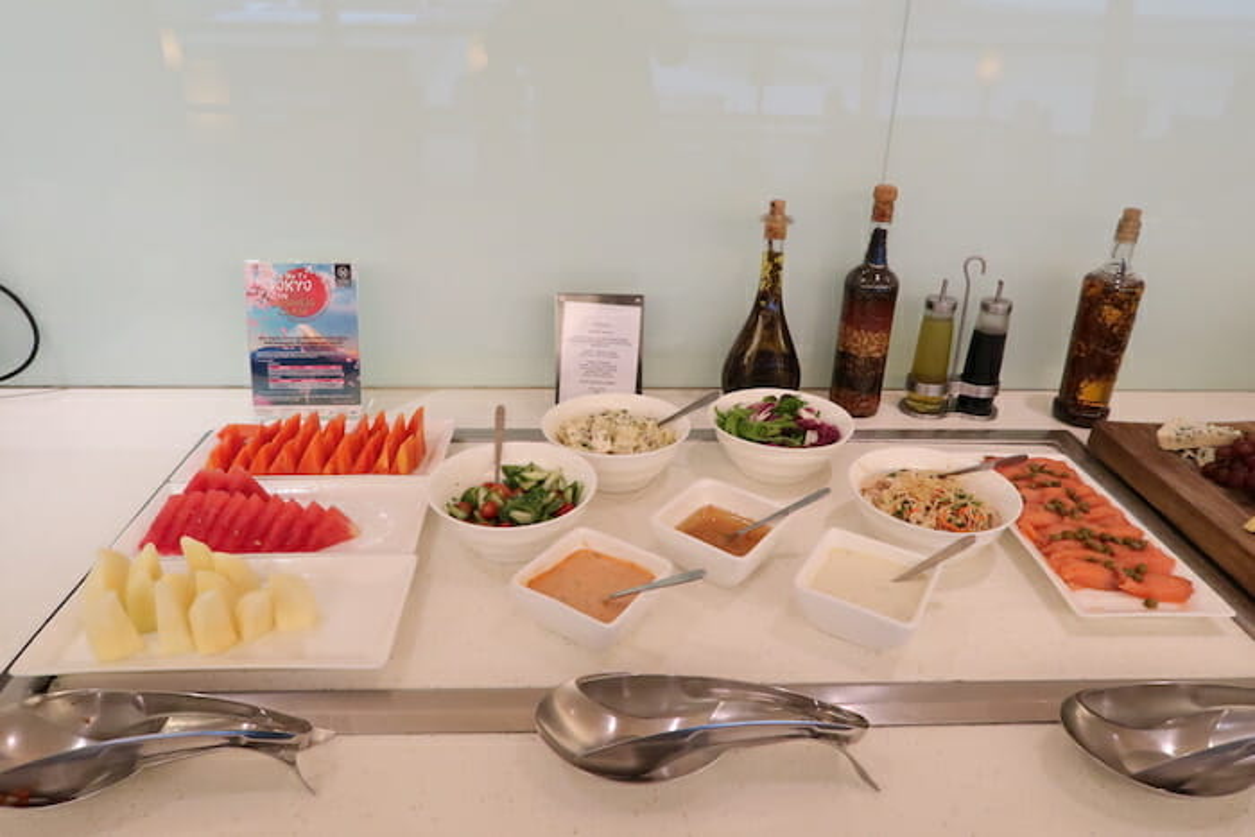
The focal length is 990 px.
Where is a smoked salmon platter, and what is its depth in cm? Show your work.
Position in the image: (1101, 549)
Opposite edges: (999, 470), (1232, 615)
Size in the image = √((1232 - 999)² + (615 - 470)²) = 274 px
Real size ≈ 27.4 cm
Depth = focal length × real size / size in the image = 990 × 27.4 / 274 = 99.0 cm
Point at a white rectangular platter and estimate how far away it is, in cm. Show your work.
Position in the image: (320, 646)
Opposite edges: (15, 664), (406, 595)
Size in the image = √((406 - 15)² + (664 - 595)²) = 397 px
Real size ≈ 34.8 cm
Depth = focal length × real size / size in the image = 990 × 34.8 / 397 = 86.8 cm
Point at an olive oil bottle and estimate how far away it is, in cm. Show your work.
Position in the image: (766, 321)
Opposite edges: (759, 386), (780, 201)
Size in the image = √((780 - 759)² + (386 - 201)²) = 186 px
Real size ≈ 24.0 cm
Depth = focal length × real size / size in the image = 990 × 24.0 / 186 = 127.7 cm
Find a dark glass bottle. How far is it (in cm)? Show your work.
Position in the image: (866, 318)
Opposite edges: (852, 414), (886, 183)
Size in the image = √((886 - 852)² + (414 - 183)²) = 233 px
Real size ≈ 29.4 cm
Depth = focal length × real size / size in the image = 990 × 29.4 / 233 = 124.9 cm
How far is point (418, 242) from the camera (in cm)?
127.7
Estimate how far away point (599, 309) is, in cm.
126.6
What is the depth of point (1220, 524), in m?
1.004
